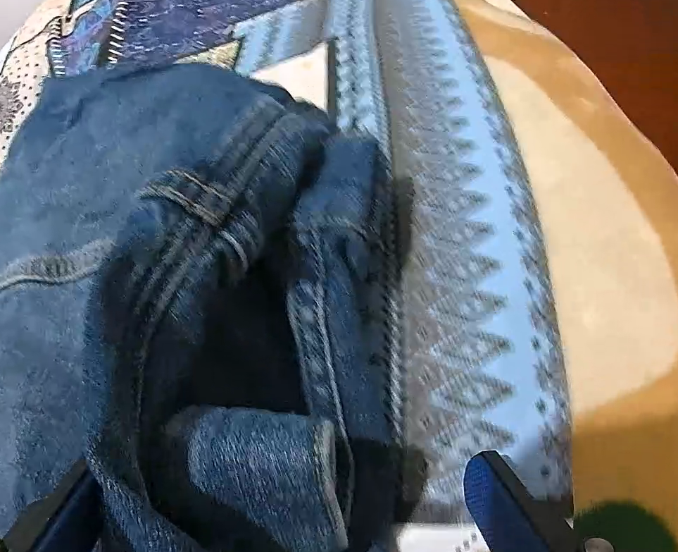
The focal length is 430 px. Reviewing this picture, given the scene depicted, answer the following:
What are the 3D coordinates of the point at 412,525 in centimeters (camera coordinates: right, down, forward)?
(2.3, 6.8, 10.5)

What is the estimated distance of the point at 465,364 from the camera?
0.12 metres

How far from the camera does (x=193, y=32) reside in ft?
1.19

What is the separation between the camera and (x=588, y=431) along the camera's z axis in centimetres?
10.2

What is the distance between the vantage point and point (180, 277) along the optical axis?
0.11m

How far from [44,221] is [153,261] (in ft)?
0.36

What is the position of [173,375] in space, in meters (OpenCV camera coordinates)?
(-0.042, 0.025, 0.102)

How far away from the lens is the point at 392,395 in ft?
0.42

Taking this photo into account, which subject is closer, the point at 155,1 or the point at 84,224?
the point at 84,224

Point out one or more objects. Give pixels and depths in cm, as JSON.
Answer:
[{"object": "blanket", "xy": [584, 211], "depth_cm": 13.4}]

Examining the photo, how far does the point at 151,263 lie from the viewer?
0.10 m

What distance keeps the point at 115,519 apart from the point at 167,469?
0.061 feet

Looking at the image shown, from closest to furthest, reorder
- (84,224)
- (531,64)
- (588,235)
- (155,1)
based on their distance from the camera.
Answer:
(588,235), (84,224), (531,64), (155,1)

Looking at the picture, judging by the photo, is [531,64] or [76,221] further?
[531,64]

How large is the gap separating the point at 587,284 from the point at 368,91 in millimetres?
137

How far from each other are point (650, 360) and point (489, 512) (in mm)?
71

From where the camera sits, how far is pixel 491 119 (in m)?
0.16

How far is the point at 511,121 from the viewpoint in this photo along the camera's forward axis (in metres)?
0.16
